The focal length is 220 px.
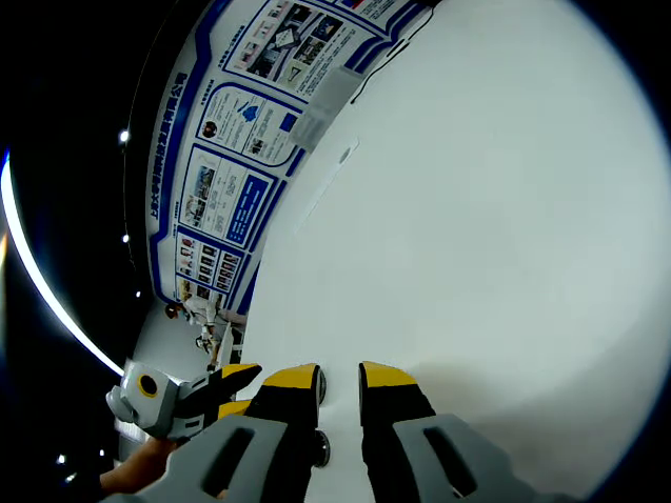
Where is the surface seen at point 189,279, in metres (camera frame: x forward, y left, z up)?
(3.054, 2.391, -0.432)

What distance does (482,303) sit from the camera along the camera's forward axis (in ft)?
0.313

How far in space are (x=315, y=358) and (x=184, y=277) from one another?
3.715 meters

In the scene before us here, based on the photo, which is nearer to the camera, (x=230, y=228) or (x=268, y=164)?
(x=268, y=164)

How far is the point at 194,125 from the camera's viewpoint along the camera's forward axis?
5.411ft

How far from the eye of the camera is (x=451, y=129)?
16.5cm

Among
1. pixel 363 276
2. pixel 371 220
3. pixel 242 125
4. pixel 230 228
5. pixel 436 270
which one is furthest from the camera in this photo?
pixel 230 228

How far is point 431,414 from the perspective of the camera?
63mm

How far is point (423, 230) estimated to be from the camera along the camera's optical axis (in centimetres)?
15.9

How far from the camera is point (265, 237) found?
105.83 inches

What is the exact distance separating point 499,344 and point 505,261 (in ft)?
0.140

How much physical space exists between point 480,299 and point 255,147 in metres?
2.289

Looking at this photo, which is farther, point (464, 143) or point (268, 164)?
point (268, 164)

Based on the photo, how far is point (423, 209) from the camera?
0.549 feet

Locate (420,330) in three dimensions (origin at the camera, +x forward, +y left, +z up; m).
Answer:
(0.126, -0.053, -0.049)

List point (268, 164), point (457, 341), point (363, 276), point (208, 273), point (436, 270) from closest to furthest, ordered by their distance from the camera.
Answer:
point (457, 341)
point (436, 270)
point (363, 276)
point (268, 164)
point (208, 273)

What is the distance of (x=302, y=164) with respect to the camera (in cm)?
212.1

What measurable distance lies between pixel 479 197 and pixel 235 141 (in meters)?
2.301

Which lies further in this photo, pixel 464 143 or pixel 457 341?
pixel 464 143

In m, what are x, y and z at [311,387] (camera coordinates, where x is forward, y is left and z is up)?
(0.077, 0.010, -0.054)

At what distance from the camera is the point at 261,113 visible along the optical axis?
5.579 feet

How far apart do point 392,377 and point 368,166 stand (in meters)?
0.285

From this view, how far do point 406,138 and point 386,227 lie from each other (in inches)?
4.95
